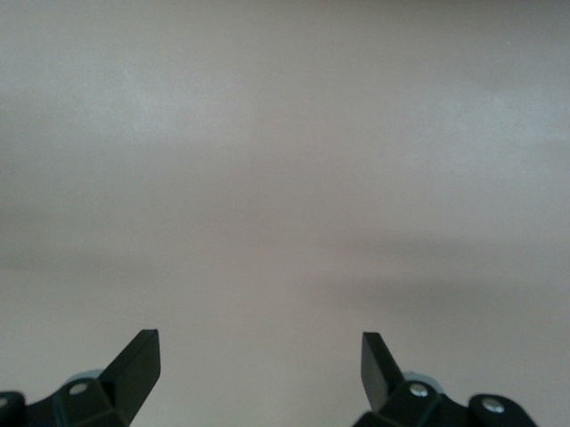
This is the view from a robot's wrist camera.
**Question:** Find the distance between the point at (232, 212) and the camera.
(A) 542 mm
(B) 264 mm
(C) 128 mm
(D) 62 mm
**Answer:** A

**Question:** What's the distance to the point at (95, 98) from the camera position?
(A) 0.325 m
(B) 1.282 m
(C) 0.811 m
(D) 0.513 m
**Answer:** D

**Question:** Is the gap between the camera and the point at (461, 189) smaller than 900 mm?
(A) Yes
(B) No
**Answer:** A

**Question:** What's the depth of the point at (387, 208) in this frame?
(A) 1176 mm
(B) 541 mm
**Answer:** B

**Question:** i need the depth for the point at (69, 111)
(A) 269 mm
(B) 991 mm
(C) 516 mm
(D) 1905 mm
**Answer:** C

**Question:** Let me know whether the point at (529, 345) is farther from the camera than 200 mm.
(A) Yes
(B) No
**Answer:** A

